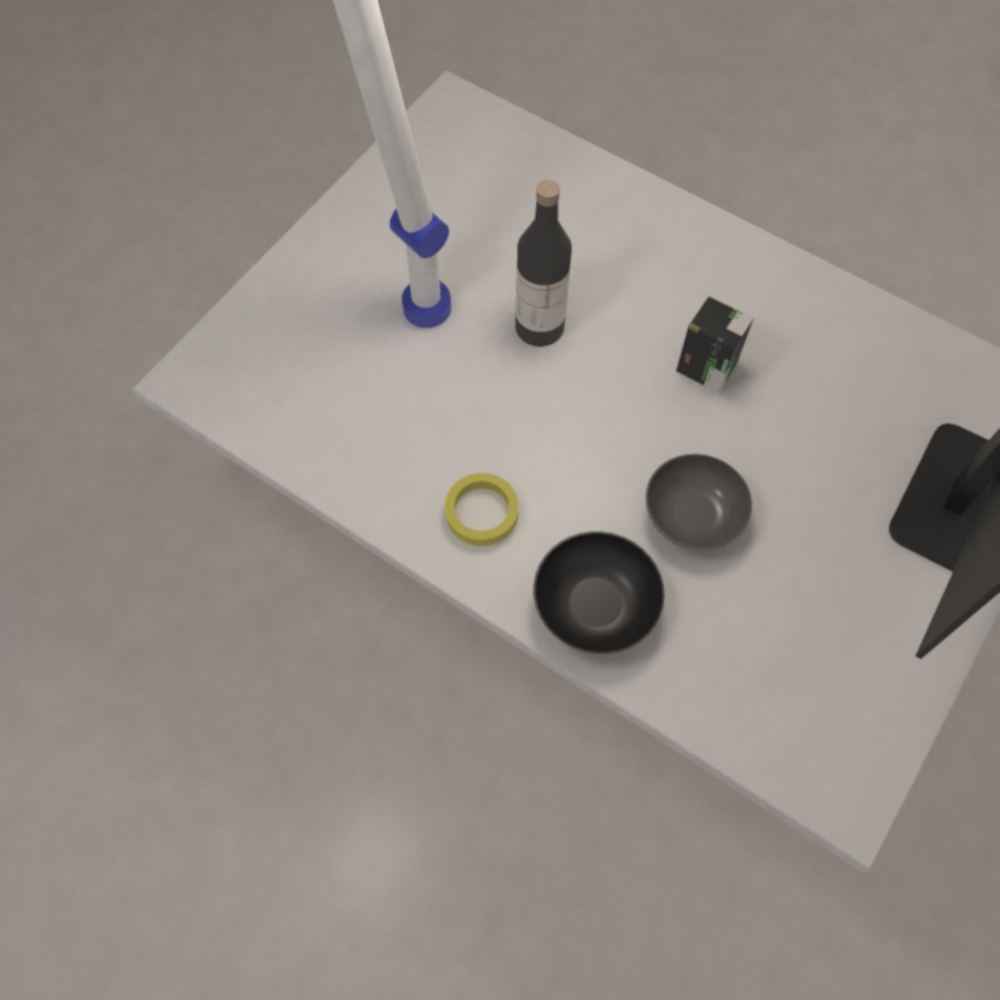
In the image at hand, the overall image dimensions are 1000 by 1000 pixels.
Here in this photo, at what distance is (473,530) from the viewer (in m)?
1.45

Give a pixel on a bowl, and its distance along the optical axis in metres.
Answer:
(598, 592), 1.432 metres

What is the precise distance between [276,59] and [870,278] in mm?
1612

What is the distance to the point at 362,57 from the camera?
45.17 inches

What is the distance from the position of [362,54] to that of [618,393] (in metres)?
0.63

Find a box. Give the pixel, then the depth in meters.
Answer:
(713, 344), 1.488 meters

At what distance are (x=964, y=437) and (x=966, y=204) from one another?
129.4 cm

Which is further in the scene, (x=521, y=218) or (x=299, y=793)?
(x=299, y=793)

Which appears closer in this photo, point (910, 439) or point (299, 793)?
point (910, 439)

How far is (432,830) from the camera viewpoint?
1921mm

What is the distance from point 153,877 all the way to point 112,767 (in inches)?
8.65

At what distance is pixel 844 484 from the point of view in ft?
4.95

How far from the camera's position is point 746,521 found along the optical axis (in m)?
1.44

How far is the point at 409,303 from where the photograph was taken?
1603 millimetres

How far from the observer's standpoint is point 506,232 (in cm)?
170.8

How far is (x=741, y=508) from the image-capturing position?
4.812ft

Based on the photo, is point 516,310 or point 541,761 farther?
point 541,761

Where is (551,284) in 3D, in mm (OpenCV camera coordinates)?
(72, -300, 1476)

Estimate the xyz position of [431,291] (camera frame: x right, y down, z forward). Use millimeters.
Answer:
(-101, -308, 1569)
